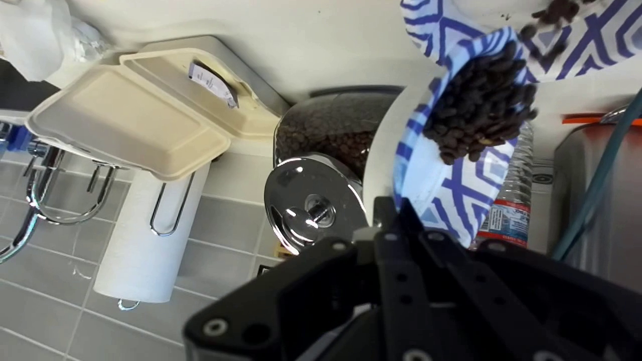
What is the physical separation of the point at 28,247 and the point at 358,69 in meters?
1.013

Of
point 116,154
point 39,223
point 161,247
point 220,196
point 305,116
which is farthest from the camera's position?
point 39,223

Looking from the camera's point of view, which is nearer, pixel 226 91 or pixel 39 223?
pixel 226 91

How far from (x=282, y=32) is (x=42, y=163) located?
91.3 centimetres

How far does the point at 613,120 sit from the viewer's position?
35.7cm

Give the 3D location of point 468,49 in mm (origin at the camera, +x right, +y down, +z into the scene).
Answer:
(64, -58, 161)

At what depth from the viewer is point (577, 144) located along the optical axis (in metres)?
0.397

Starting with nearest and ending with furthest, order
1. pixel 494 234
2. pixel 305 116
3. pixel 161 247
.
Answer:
1. pixel 494 234
2. pixel 305 116
3. pixel 161 247

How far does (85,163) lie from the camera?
952mm

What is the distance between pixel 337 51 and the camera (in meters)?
0.355

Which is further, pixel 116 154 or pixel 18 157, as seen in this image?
pixel 18 157

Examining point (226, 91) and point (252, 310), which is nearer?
point (252, 310)

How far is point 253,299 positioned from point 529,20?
0.265 m

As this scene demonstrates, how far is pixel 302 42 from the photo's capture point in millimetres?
354

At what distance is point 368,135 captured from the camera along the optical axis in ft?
1.146

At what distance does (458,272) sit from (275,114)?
38.3 centimetres

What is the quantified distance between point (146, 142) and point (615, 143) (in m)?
0.627

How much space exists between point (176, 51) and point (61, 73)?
1.131 feet

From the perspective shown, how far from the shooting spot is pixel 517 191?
366 millimetres

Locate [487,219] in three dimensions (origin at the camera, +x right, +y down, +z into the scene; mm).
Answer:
(161, 38, 360)

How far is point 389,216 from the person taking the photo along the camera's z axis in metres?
0.146

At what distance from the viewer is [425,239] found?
0.125 meters

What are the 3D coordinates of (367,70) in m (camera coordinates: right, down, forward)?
(0.046, -0.113, 0.377)
